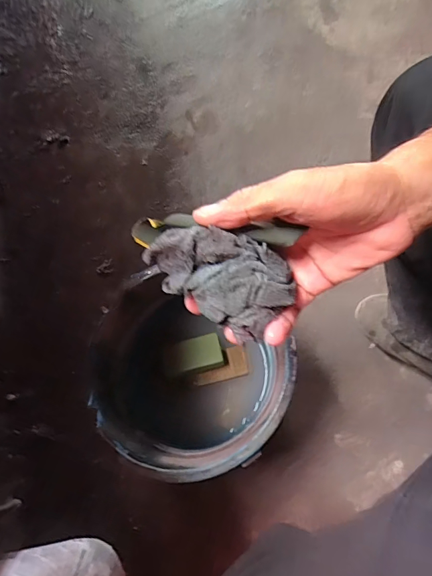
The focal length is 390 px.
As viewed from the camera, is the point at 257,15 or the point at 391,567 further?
the point at 257,15

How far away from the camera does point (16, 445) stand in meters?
0.668

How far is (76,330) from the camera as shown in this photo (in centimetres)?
75.5

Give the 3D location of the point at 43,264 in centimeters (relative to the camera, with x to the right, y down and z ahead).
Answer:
(-34.0, -4.7, 78.5)

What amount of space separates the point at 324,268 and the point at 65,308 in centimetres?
60.3

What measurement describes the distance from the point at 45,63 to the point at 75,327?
2.007 ft

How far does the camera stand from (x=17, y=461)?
2.155 feet

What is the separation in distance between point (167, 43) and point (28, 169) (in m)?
0.416

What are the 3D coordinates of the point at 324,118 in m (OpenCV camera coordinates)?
(0.229, -0.357, 0.818)

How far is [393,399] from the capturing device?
654 mm

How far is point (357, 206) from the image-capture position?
0.242m

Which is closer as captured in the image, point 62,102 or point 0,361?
point 0,361

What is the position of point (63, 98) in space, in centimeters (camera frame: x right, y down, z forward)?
(-33.6, -42.0, 86.7)

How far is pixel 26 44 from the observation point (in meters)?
0.898

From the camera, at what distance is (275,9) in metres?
0.840

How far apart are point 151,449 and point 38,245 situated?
19.02 inches

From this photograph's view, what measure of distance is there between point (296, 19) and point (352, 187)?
31.58 inches

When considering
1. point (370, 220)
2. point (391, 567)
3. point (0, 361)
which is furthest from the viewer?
point (0, 361)

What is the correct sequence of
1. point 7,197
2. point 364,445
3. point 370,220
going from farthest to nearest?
point 7,197 → point 364,445 → point 370,220

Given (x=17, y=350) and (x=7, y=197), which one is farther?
(x=7, y=197)

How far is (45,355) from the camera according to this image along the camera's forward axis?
74.3cm

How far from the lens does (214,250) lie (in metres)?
0.254

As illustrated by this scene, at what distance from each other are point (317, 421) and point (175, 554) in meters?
0.309
